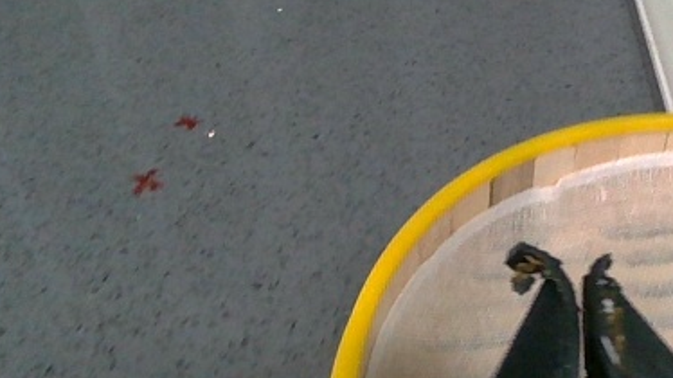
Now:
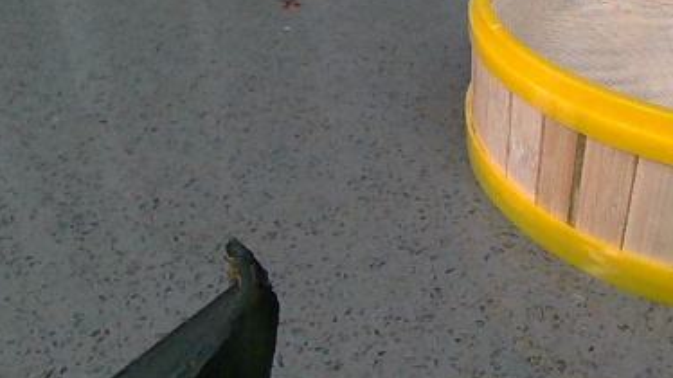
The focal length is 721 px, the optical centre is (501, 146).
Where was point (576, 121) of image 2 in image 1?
out of view
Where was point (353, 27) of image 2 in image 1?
[222, 237]
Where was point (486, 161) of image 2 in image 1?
out of view
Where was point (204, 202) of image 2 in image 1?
out of view
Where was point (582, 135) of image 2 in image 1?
out of view
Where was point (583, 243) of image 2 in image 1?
out of view
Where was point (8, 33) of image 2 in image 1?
out of view
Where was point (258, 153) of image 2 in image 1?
out of view
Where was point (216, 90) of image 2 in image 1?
out of view
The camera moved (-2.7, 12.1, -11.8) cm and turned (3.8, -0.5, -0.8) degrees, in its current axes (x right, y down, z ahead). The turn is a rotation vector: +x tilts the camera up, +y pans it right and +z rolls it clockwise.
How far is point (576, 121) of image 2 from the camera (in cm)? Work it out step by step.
In image 1: out of view, so can't triangulate
Depth by eye ≈ 21.5 cm
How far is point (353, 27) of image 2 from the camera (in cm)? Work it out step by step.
In image 1: (222, 237)
Lens distortion: small
Corrected for the turn = (222, 237) rotated by (-3.8, 0.5, 0.8) degrees = (225, 282)
Shift in y = 282 - 27 = 255 px
Pixels from centre = 282 - 146 = 136 px
Depth = (focal length × move down - pixels from centre × move ahead) / shift = (721 × 12.1 - 136 × (-11.8)) / 255 = (8724.1 - (-1604.8)) / 255 = 10328.9 / 255 = 40.5 cm
